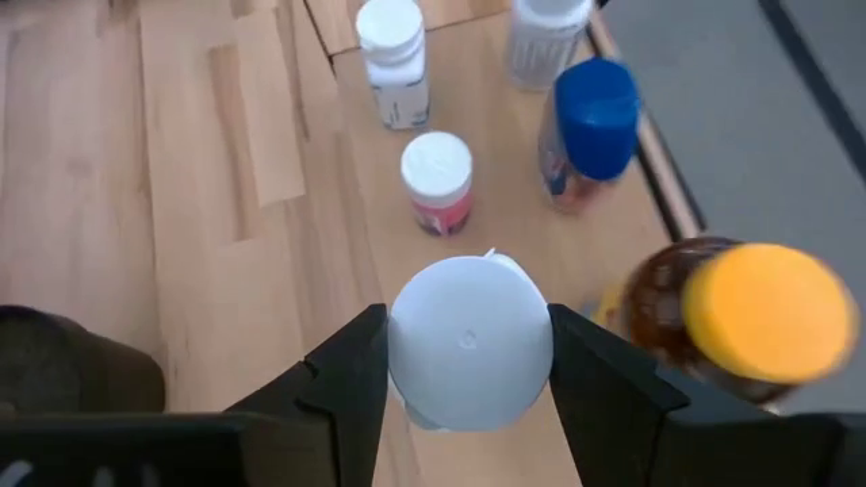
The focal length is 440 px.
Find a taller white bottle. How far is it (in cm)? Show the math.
Pixel: (394, 61)
Edges: (365, 66), (425, 62)
Size in the image = √((425 - 365)² + (66 - 62)²) = 60 px
Actual size ≈ 3.7 cm
Depth = focal length × actual size / size in the image = 440 × 3.7 / 60 = 27.1 cm
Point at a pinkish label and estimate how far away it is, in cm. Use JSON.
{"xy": [443, 218], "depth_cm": 26.3}
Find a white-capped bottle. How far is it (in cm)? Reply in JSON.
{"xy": [470, 342], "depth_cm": 10.2}
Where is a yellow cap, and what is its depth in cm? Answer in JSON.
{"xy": [738, 318], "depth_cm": 15.0}
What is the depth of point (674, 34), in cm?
134.1
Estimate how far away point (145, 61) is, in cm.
42.5
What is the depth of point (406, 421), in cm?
31.7
